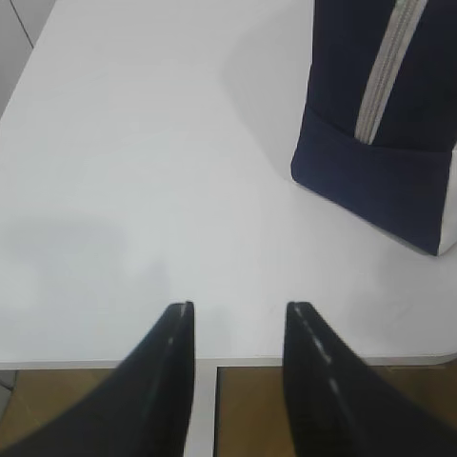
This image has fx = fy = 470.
With respect to the fingers, the lunch bag at x=403, y=94 is located on the right.
In the gripper's camera frame, the direction toward the lunch bag at x=403, y=94 is up.
Along the tool axis, the lunch bag at x=403, y=94 sits beyond the tool tip by 0.15 m.
